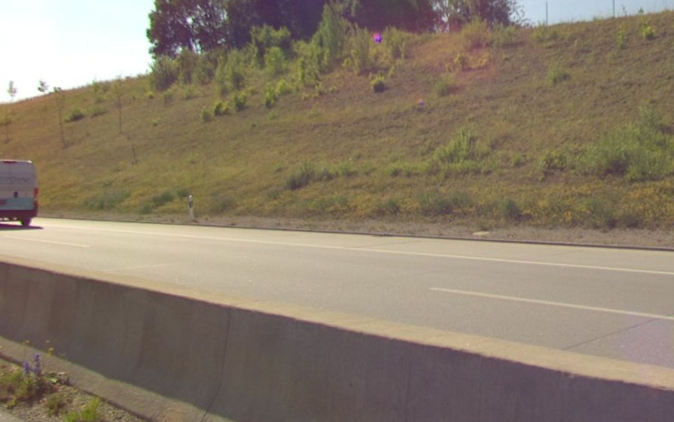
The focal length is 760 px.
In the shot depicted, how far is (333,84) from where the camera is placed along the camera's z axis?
5545cm

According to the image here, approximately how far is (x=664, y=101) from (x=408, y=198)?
32.8ft

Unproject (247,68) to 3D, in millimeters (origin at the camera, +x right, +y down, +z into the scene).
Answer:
(-8699, -13890, 77374)

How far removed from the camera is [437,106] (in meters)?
37.6

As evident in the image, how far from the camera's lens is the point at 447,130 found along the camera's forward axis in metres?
33.2

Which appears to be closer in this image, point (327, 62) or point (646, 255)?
point (646, 255)

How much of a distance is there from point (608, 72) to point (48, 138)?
6707 centimetres

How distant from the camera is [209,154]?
46.8 metres

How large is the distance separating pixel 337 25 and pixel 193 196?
2959cm

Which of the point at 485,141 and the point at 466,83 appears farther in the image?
the point at 466,83

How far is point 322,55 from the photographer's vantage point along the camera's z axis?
61254mm

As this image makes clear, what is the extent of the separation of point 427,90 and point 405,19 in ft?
114

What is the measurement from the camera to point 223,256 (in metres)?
16.8

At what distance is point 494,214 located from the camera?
22914mm

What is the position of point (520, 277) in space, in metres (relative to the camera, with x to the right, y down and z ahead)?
(2.92, 1.04, 11.88)

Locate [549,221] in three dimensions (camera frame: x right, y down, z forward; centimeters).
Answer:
(601, 31, 2089)

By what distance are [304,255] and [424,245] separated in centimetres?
337

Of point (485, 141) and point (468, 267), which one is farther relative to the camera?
point (485, 141)

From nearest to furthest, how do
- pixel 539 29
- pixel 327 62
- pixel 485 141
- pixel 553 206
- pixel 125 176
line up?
1. pixel 553 206
2. pixel 485 141
3. pixel 539 29
4. pixel 125 176
5. pixel 327 62

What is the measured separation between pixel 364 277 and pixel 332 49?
53.2 metres

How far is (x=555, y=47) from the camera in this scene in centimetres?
4048

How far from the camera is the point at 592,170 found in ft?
74.9

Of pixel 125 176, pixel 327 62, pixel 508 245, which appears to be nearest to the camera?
pixel 508 245
